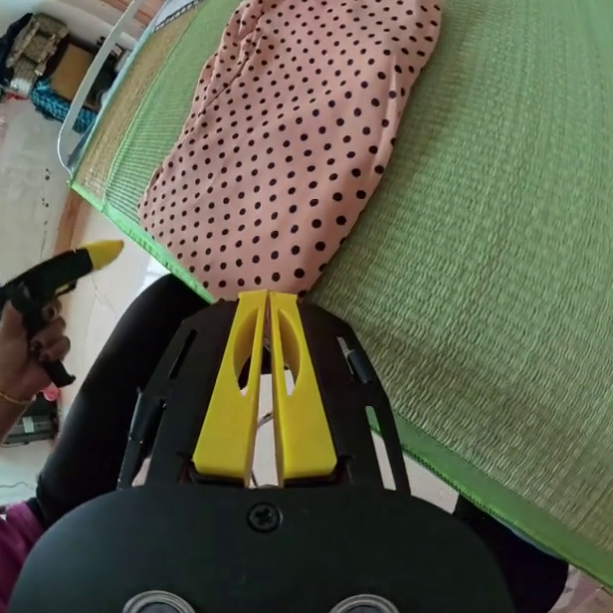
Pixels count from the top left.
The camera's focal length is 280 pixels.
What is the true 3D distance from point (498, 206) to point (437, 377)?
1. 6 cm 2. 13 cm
2
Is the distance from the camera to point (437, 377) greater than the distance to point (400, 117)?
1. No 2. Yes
1
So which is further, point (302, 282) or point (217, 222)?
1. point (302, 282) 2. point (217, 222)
2
